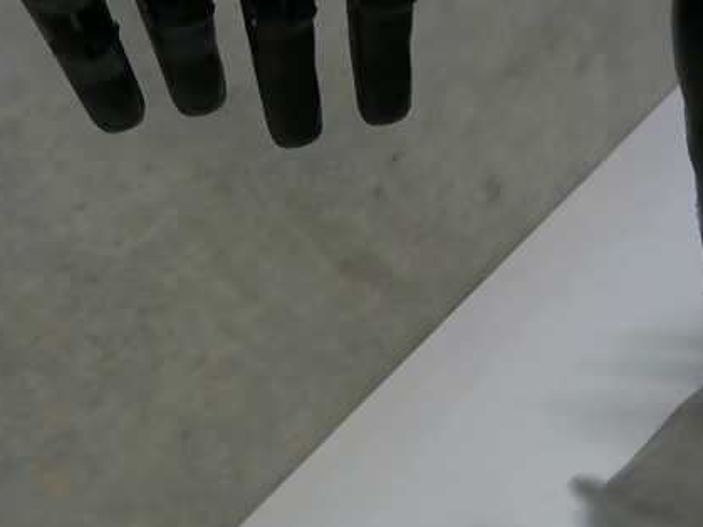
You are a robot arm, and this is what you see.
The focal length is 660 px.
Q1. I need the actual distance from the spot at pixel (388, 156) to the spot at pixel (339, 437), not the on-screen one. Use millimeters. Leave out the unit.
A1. 296

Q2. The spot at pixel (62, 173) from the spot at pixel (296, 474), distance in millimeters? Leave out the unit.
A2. 350

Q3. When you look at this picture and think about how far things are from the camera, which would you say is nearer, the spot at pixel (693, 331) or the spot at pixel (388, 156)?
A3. spot at pixel (693, 331)

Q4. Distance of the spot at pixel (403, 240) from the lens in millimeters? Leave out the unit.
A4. 707

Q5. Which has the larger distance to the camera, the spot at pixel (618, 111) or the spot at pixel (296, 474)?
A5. spot at pixel (618, 111)

